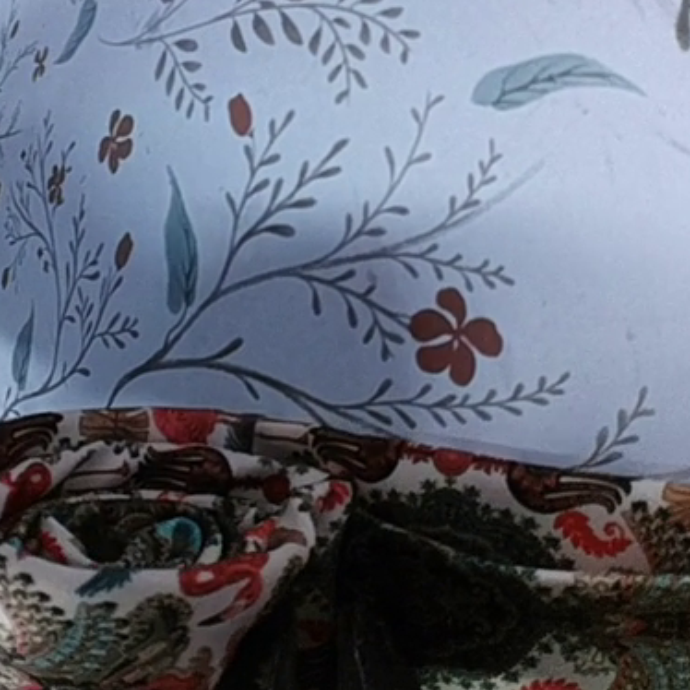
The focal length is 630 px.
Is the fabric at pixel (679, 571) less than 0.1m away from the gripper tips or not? Yep.
